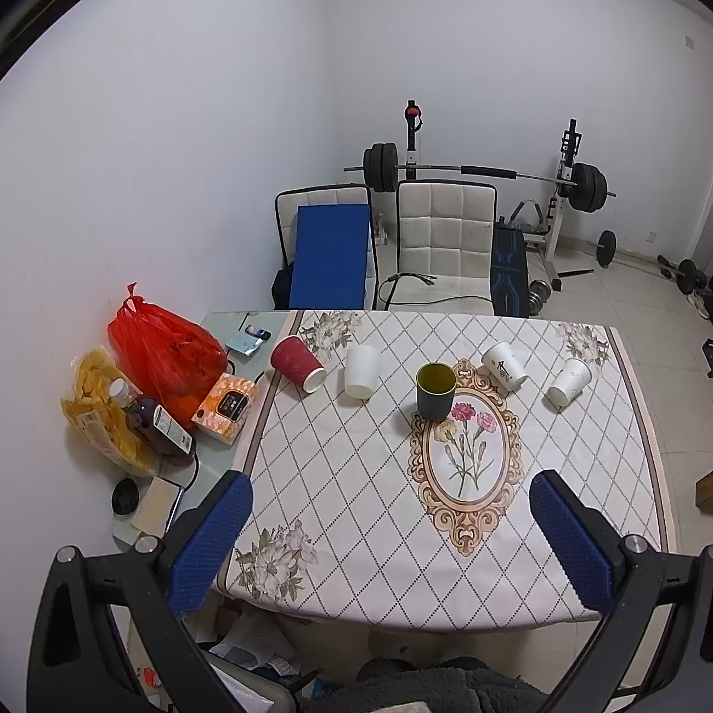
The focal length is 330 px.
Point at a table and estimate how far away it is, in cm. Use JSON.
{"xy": [333, 493], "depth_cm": 54.4}
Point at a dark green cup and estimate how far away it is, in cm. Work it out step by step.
Pixel: (436, 390)
Opposite edges: (436, 362), (436, 423)
Size in pixels = 423 - 362 = 61 px
True size: about 11.3 cm
Depth = focal length * true size / size in pixels = 330 * 11.3 / 61 = 61.1 cm
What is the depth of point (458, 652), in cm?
77.5
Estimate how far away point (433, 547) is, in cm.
48.0
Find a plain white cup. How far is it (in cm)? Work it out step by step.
Pixel: (361, 372)
Opposite edges: (359, 400), (364, 344)
Size in pixels = sqrt((364 - 359)^2 + (400 - 344)^2) = 56 px
True size: about 11.3 cm
Depth = focal length * true size / size in pixels = 330 * 11.3 / 56 = 66.6 cm
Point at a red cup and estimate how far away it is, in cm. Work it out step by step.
Pixel: (298, 362)
Opposite edges: (277, 344), (319, 386)
Size in pixels = sqrt((319 - 277)^2 + (386 - 344)^2) = 59 px
True size: about 12.5 cm
Depth = focal length * true size / size in pixels = 330 * 12.5 / 59 = 69.9 cm
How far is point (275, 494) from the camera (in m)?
0.545
